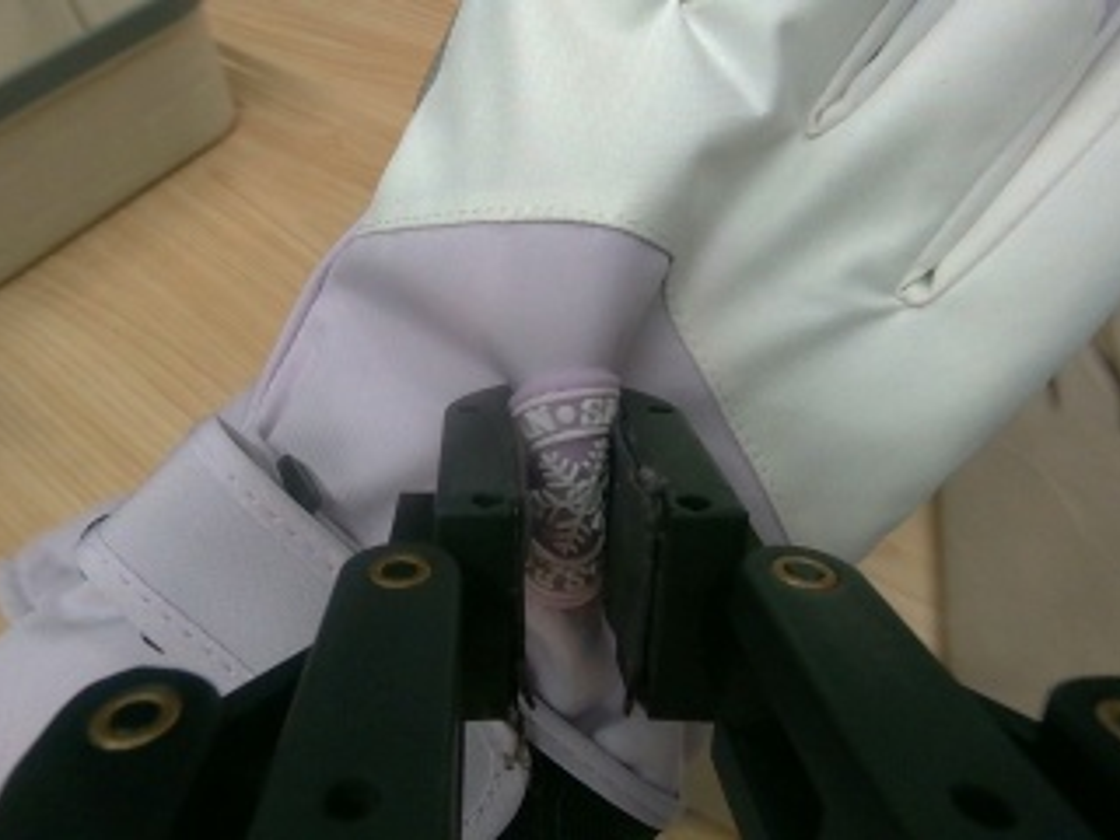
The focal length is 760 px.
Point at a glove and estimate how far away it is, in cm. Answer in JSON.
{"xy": [799, 215], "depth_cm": 10.9}
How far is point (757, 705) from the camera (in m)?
0.071
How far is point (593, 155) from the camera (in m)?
0.100
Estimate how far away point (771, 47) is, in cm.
9.7
